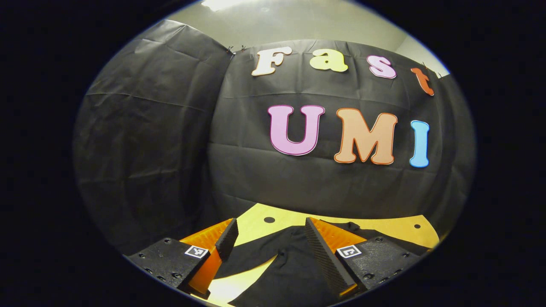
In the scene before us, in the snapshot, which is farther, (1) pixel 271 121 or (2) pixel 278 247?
(1) pixel 271 121

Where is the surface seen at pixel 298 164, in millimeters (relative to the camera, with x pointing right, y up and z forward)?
(137, -57, 714)

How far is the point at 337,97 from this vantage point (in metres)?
0.65

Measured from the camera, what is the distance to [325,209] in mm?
681

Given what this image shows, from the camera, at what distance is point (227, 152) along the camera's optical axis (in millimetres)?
871

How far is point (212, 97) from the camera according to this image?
2.917 feet

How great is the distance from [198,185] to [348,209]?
3.171 ft

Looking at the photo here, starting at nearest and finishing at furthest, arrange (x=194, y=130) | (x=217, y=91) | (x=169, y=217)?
(x=169, y=217)
(x=194, y=130)
(x=217, y=91)

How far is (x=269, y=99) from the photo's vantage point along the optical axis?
0.80 metres

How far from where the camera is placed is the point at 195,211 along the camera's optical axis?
0.73 meters

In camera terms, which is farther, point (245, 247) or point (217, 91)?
point (217, 91)

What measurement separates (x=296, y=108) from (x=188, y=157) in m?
0.73

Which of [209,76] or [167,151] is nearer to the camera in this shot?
[167,151]

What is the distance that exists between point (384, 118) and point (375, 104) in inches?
4.33

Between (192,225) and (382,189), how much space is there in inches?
47.58

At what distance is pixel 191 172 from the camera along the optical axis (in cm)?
74.0

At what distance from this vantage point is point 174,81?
20.08 inches

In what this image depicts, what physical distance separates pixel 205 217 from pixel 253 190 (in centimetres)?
46.9

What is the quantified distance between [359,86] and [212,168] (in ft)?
3.85

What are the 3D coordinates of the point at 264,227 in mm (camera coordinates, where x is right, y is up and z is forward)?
(-37, -351, 504)

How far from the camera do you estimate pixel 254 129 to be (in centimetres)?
82.7

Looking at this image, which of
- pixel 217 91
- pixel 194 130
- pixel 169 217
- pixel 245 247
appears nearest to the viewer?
pixel 245 247

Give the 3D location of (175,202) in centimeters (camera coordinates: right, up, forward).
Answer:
(-54.8, -30.3, 57.5)
